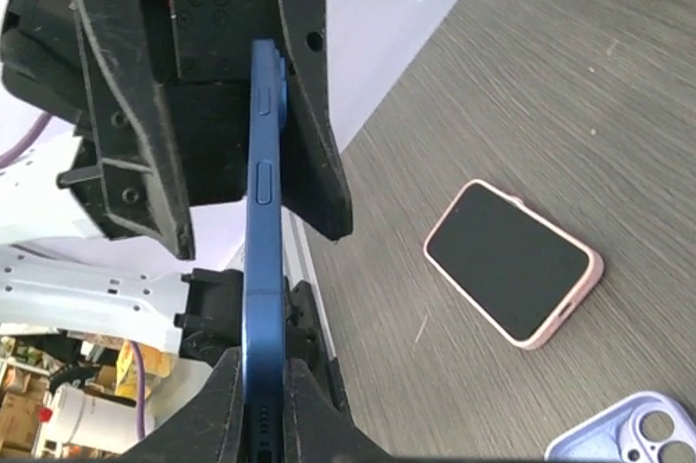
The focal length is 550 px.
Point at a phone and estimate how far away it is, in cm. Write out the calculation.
Pixel: (517, 266)
Endpoints: (473, 305), (543, 217)
Size in pixels = √((543 - 473)² + (305 - 217)²) = 112 px
Physical size ≈ 7.6 cm
Depth = focal length · physical size / size in pixels = 550 · 7.6 / 112 = 37.3 cm
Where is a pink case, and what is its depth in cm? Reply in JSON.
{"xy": [590, 277], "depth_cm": 32.4}
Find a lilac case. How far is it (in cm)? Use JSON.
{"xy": [641, 433], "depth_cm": 27.8}
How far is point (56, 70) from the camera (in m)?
0.279
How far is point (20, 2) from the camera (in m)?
0.259
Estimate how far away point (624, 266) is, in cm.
31.8
